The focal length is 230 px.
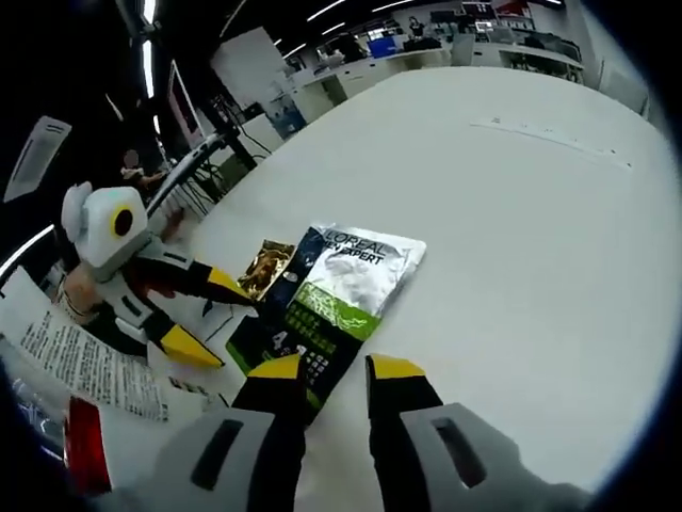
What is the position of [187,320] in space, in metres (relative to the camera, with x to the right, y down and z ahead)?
(-0.201, 0.085, 0.243)

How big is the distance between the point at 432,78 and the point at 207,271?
2.369 ft

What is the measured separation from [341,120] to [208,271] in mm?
440

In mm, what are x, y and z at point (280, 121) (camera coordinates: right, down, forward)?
(-944, -2248, 3177)

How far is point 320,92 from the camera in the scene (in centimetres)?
274.1

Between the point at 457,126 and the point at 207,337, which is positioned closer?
the point at 207,337

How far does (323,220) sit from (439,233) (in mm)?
121

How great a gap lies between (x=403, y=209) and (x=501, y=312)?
12.1 centimetres

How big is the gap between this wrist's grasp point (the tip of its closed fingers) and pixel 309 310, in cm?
5.4

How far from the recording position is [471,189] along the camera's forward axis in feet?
0.558

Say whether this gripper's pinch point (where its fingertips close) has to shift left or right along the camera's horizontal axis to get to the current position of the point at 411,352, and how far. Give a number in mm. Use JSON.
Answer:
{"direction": "right", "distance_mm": 32}

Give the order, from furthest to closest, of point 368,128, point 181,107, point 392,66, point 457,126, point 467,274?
point 392,66 > point 181,107 > point 368,128 > point 457,126 > point 467,274

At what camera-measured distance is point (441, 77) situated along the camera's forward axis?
44.7 centimetres

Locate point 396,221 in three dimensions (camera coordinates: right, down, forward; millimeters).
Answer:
(50, -30, 187)

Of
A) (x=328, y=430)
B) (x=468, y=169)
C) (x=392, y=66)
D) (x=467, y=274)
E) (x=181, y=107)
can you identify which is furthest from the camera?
(x=392, y=66)

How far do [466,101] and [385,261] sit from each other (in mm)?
366

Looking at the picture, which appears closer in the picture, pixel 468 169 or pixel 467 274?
pixel 467 274

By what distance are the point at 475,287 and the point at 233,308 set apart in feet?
0.714

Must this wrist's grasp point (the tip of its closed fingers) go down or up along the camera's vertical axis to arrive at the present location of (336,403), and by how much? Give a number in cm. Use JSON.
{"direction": "down", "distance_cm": 3.4}

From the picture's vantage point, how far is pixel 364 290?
15.9 cm

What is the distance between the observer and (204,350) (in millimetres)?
134

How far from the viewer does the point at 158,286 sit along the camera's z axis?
0.596 feet

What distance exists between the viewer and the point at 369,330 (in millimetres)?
138

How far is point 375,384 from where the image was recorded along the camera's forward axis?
0.249 ft

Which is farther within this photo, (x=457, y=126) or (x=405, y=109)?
(x=405, y=109)

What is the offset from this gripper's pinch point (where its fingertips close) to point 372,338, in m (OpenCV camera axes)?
(0.011, -0.004, 0.007)

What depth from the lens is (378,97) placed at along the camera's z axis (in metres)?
0.478
